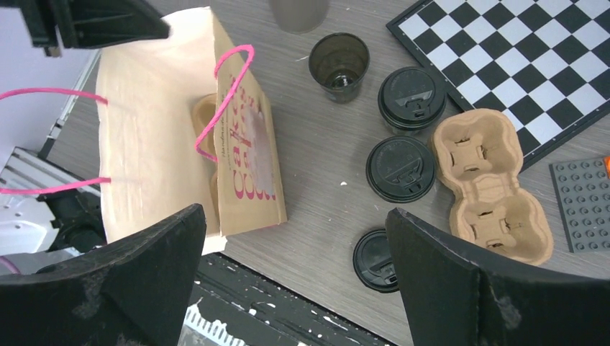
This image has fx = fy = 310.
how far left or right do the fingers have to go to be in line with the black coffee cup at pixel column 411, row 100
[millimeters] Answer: My estimate is 152 mm right.
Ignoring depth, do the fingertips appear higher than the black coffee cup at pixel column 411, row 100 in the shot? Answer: No.
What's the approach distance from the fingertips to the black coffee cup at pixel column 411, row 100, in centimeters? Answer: Looks like 26.3 cm.
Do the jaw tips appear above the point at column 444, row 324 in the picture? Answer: Yes.
